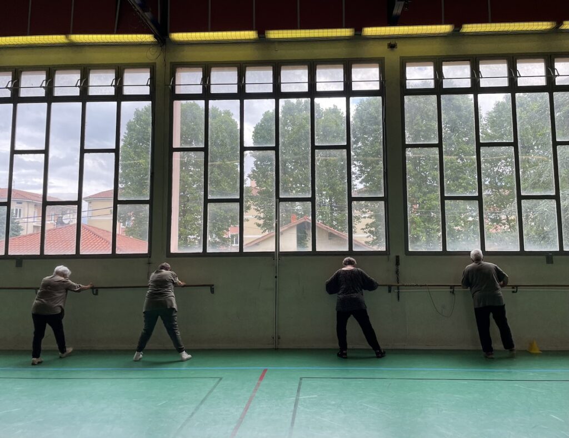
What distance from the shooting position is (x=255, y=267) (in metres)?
6.65

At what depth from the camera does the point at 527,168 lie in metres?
6.61

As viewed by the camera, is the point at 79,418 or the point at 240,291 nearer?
the point at 79,418

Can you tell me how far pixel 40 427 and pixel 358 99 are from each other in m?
5.86

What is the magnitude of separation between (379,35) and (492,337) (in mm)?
4883

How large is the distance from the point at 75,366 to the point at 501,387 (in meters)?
4.99

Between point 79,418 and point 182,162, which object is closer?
point 79,418

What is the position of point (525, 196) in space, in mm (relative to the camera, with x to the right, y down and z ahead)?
(3636, -340, 6555)

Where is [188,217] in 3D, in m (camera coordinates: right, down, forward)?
(-1.52, -0.02, 6.86)

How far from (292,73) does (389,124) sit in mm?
1791

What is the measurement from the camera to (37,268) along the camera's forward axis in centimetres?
681

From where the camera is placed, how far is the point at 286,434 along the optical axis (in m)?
3.29

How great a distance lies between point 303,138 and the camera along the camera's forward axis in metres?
6.90

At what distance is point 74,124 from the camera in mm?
7098

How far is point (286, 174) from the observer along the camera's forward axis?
6.84m

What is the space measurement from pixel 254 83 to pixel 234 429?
5.28m

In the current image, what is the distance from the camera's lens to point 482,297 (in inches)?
231

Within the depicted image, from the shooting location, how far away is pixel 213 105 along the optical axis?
23.1 ft

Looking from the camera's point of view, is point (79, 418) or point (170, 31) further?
point (170, 31)

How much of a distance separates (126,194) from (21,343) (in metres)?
2.76

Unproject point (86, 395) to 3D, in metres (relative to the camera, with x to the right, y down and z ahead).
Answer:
(-1.96, 1.75, 4.30)
